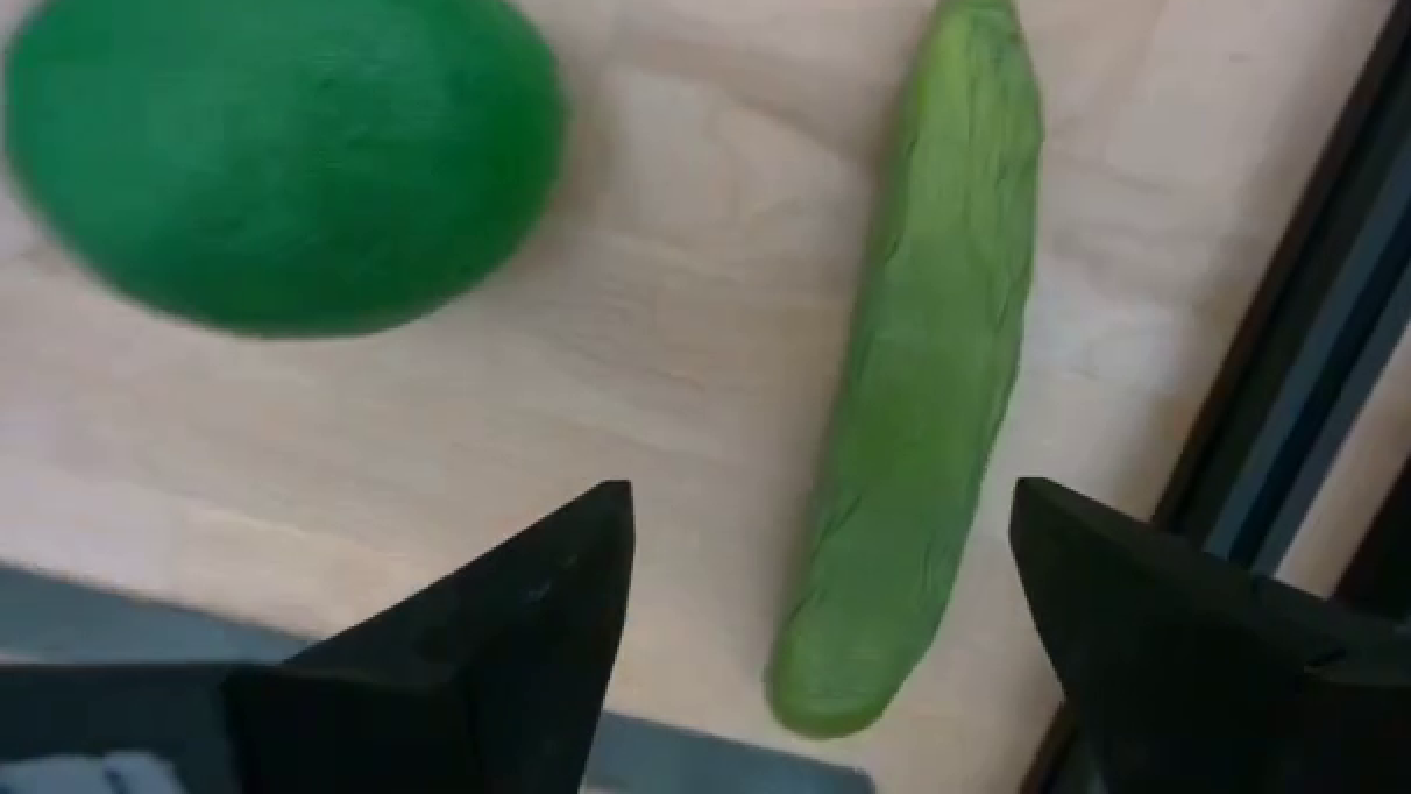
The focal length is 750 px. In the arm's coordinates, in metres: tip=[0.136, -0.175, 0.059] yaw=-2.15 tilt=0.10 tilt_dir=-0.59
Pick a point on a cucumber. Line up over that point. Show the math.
Cucumber: at (948, 261)
Spot straight below the gripper: (794, 387)
Offset right in the picture ≈ 0.026 m
Offset up in the picture ≈ 0.031 m
Picture right, in the arm's axes = (cos(yaw), sin(yaw)) = (cos(-2.15), sin(-2.15)) = (-0.547, -0.837)
Picture up, in the arm's axes = (-sin(yaw), cos(yaw)) = (0.837, -0.547)
Move = offset right × picture right + offset up × picture up = 0.026 × (-0.547, -0.837) + 0.031 × (0.837, -0.547) = (0.012, -0.039) m
Goal = tip + move = (0.136, -0.175) + (0.012, -0.039) = (0.148, -0.214) m
Length of the move = √(0.012² + (-0.039)²) = 0.041 m
Lined up already (within 0.02 m)? 0.041 ≥ 0.02, so no
